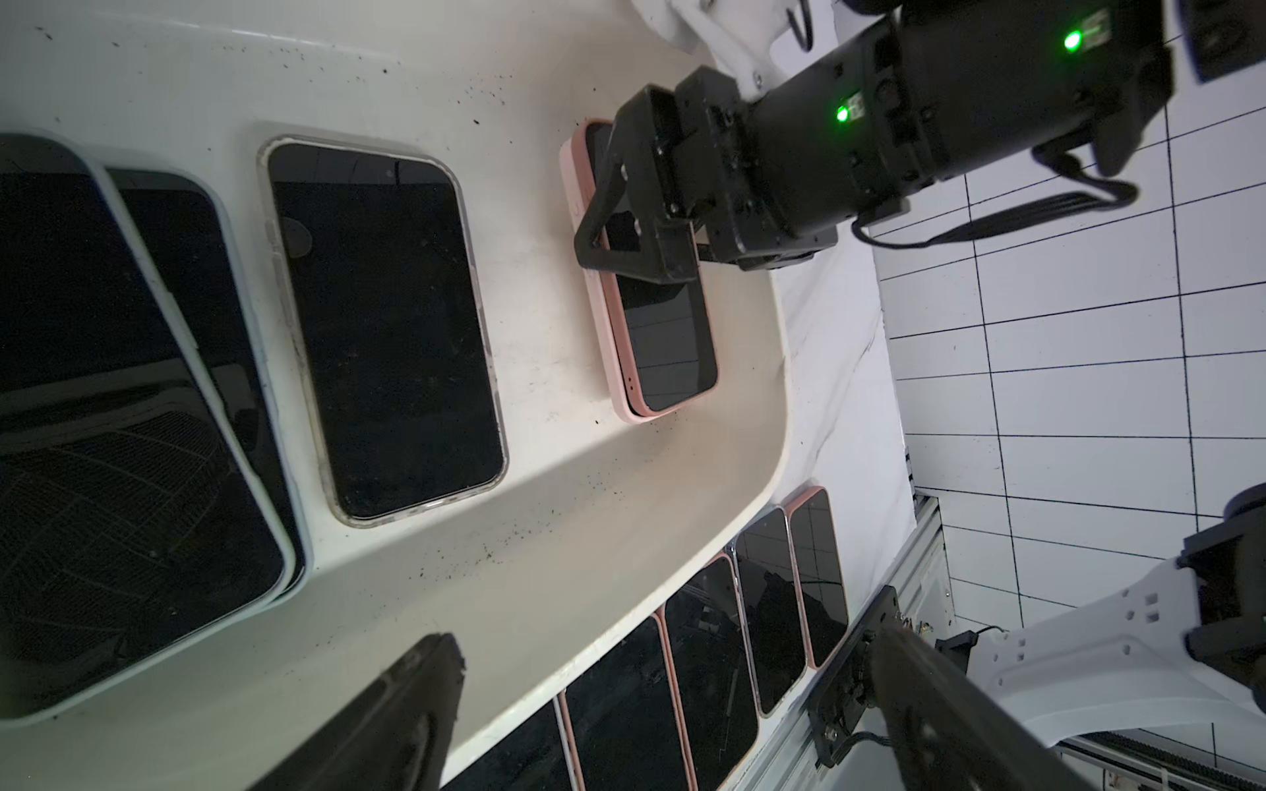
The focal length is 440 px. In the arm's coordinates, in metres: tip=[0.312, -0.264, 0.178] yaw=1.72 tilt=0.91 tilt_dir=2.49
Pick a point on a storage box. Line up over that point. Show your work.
Storage box: pixel (548, 540)
Spot straight below the gripper: (424, 539)
Offset right in the picture: about 0.065 m
Offset up in the picture: about -0.009 m
Picture right, in the arm's axes = (cos(yaw), sin(yaw)) = (cos(1.72), sin(1.72)) = (-0.149, 0.989)
Picture up, in the arm's axes = (-sin(yaw), cos(yaw)) = (-0.989, -0.149)
Move = offset right * picture right + offset up * picture up = 0.065 * (-0.149, 0.989) + (-0.009) * (-0.989, -0.149) = (-0.001, 0.066) m
Target = tip + move = (0.312, -0.264) + (-0.001, 0.066) = (0.311, -0.198) m
Distance to move = sqrt((-0.001)^2 + 0.066^2) = 0.066 m
Lined up before the move (within 0.02 m)? 0.066 >= 0.02, so no
